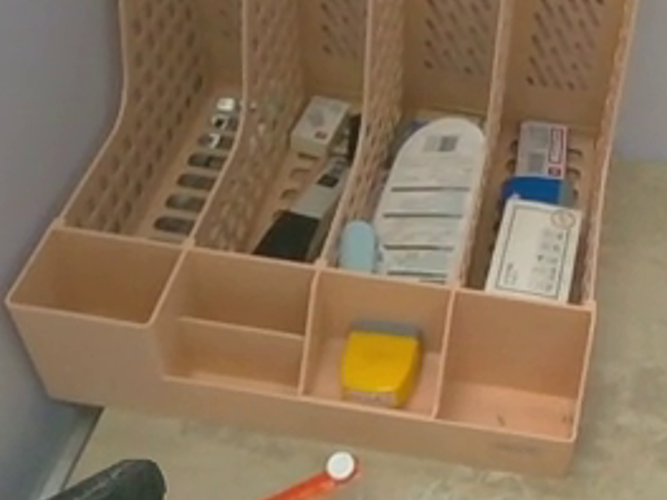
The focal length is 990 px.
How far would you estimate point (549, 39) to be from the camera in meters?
0.728

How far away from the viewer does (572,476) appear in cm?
57.7

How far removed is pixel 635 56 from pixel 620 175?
94mm

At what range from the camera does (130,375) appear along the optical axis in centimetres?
60.3

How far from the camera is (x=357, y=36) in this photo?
0.770 metres

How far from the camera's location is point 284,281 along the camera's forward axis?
23.28 inches

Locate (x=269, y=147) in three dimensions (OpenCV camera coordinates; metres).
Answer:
(-0.044, -0.073, 0.734)

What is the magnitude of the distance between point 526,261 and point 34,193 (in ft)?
1.001

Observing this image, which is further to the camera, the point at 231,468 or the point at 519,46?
the point at 519,46

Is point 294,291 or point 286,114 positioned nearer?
point 294,291

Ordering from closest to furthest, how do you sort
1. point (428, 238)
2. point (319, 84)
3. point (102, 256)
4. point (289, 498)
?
point (289, 498), point (102, 256), point (428, 238), point (319, 84)

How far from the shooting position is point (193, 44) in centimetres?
78.2

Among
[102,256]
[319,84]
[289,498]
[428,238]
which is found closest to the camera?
[289,498]

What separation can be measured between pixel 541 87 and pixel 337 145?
0.542 ft

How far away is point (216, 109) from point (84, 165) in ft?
0.541

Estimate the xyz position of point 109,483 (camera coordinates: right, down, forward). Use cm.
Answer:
(-2.9, 3.1, 13.3)

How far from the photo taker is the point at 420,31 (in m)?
0.751

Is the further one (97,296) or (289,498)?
(97,296)

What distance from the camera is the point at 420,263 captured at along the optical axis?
25.73 inches

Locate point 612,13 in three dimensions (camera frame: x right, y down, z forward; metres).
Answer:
(0.202, -0.171, 0.698)

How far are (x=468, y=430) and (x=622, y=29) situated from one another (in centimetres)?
28.7

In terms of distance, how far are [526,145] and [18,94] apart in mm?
368

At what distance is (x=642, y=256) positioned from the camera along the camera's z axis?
27.58 inches
